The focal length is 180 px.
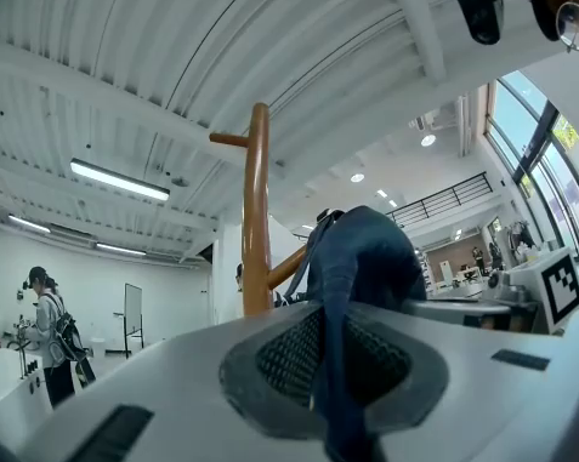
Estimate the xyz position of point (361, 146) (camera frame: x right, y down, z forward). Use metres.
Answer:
(0.699, -0.853, 1.610)

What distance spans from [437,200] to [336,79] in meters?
7.350

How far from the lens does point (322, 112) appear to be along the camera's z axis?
1538mm

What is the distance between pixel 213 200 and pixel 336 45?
2.688m

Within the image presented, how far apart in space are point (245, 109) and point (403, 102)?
1489 mm

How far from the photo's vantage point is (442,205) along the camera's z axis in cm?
578.5

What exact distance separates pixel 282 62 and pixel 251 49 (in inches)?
10.00

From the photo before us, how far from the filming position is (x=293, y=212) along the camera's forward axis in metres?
9.380

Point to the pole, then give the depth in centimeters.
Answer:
(257, 223), 21.3 centimeters

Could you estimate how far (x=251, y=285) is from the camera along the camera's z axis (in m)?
0.188

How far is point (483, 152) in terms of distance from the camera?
156.38 inches

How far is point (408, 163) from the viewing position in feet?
21.044

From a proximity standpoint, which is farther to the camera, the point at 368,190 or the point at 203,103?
the point at 368,190

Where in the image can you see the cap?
(361,255)

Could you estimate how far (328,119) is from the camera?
161.9 centimetres

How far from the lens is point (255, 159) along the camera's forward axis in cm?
24.7

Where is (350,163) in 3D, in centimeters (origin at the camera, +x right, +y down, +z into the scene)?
(249.6, -285.9, 703.2)

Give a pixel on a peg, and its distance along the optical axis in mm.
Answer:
[230, 138], 294 mm

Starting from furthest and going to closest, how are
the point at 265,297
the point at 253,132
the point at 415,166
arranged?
1. the point at 415,166
2. the point at 253,132
3. the point at 265,297

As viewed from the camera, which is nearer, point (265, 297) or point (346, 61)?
point (265, 297)
